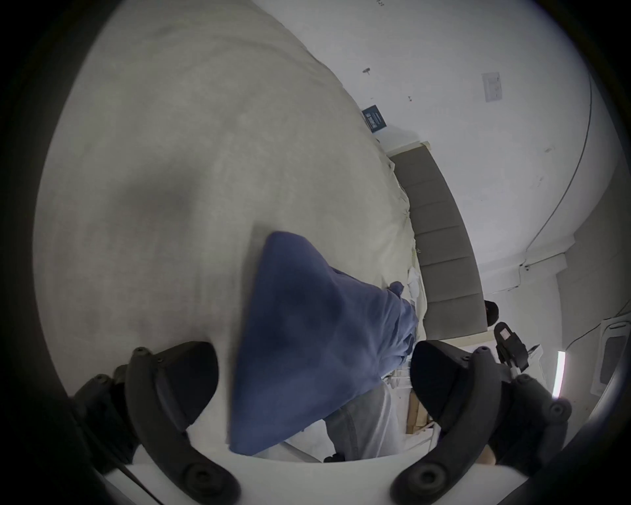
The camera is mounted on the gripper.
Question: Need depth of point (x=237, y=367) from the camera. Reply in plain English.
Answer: The range from the camera to point (x=237, y=367) is 9.3 cm.

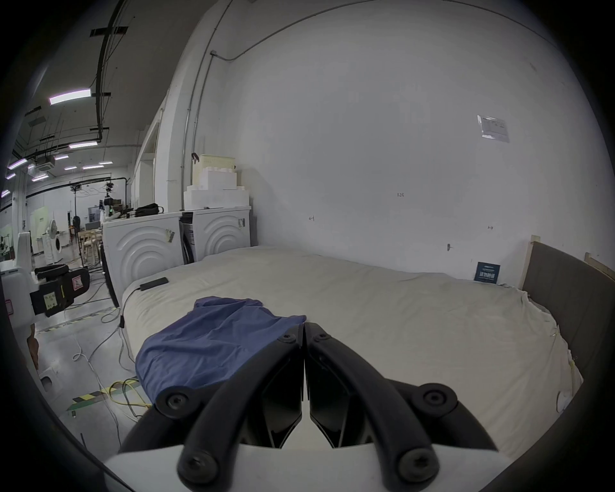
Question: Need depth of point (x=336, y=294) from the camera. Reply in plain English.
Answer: The range from the camera to point (x=336, y=294) is 71.3 cm.

